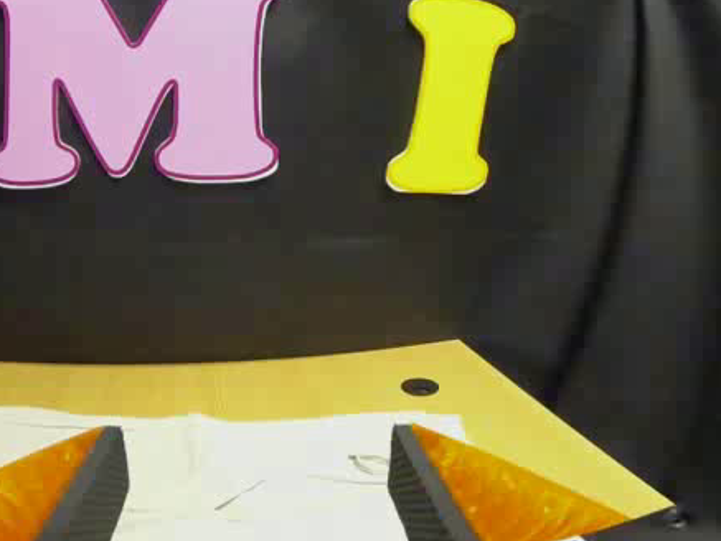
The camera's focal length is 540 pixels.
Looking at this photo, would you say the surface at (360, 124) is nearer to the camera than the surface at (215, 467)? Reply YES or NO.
NO

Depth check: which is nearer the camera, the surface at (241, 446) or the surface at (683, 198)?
The surface at (241, 446)

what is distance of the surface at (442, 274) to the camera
84.1 centimeters

